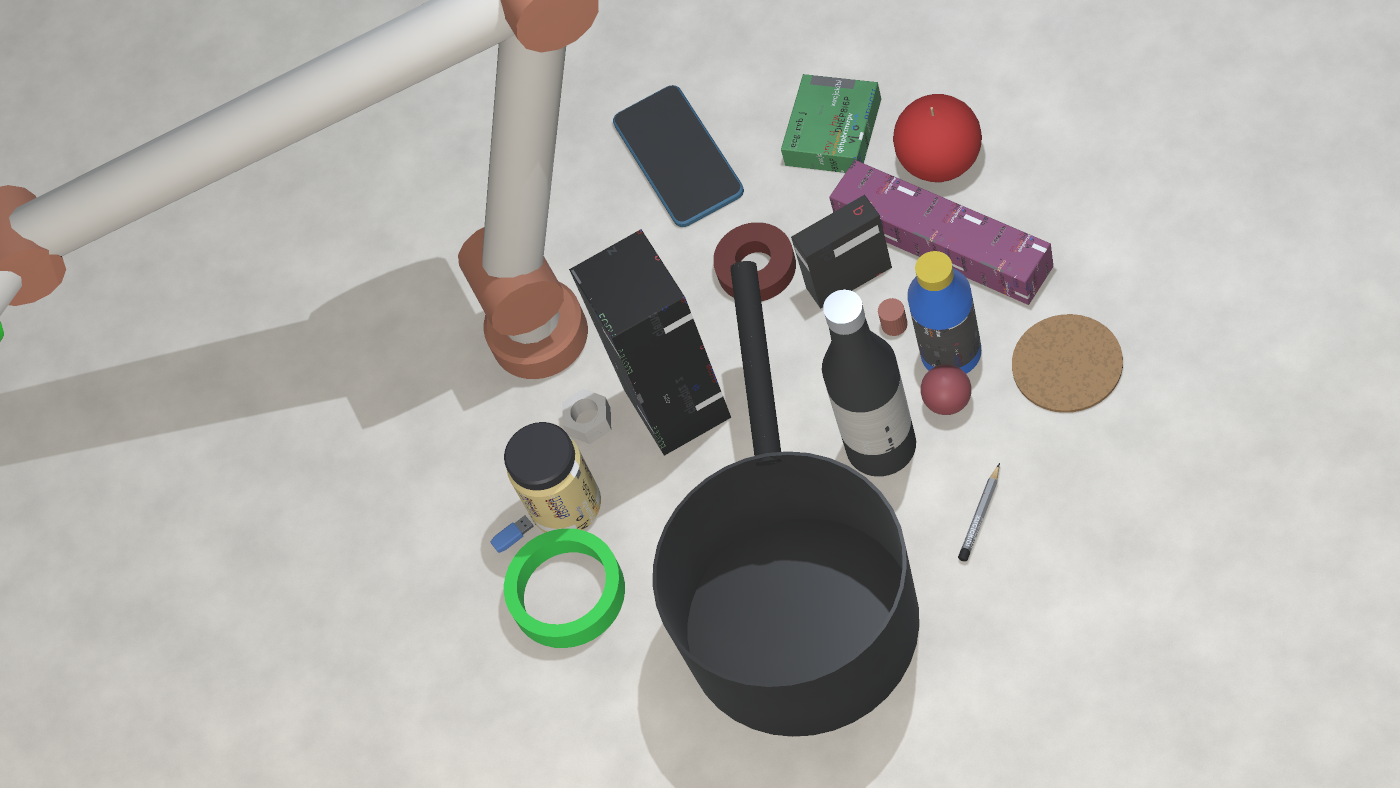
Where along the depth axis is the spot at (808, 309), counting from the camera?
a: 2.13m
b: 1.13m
a
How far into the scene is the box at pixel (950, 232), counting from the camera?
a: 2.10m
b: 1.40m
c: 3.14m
a
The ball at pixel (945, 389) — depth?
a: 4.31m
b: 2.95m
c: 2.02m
c
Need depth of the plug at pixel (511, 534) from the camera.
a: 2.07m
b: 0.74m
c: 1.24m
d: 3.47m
a
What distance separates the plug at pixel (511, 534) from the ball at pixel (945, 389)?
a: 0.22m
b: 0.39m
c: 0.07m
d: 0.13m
b
